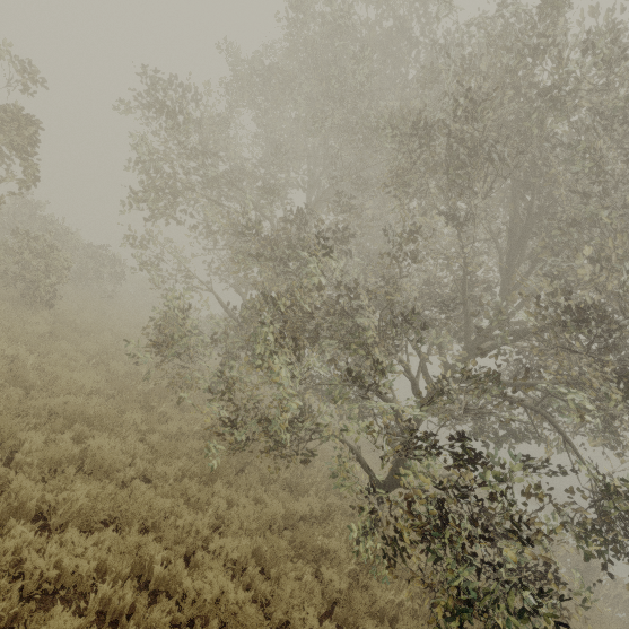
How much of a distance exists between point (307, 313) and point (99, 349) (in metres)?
8.27

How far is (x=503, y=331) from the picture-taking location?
7068 millimetres

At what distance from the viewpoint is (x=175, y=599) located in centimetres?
467

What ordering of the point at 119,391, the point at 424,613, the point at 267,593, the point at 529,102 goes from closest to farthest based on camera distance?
the point at 267,593
the point at 529,102
the point at 424,613
the point at 119,391

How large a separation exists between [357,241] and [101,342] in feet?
32.2

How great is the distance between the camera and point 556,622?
3.91 meters

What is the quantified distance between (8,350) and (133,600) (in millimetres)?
6756

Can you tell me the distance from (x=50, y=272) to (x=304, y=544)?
474 inches

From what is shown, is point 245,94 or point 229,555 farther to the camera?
point 245,94

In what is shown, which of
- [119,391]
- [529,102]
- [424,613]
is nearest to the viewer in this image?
[529,102]

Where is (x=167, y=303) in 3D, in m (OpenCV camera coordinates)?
(-3.81, -0.28, 9.43)

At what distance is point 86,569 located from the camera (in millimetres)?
4375

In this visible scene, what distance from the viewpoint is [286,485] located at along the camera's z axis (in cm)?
1016

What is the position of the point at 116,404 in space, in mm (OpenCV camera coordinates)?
(-4989, 2296, 9115)

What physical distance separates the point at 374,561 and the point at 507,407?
589cm

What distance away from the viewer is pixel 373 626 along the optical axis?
5.99m

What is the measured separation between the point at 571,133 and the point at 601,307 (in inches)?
232

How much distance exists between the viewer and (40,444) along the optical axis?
6.02 metres

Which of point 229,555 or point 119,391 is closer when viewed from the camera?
point 229,555

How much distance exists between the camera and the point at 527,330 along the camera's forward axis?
26.6 feet

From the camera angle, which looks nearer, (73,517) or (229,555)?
(73,517)

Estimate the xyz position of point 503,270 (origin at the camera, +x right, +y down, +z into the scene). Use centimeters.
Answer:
(458, -105, 875)

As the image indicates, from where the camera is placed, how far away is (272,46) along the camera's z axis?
1481 centimetres
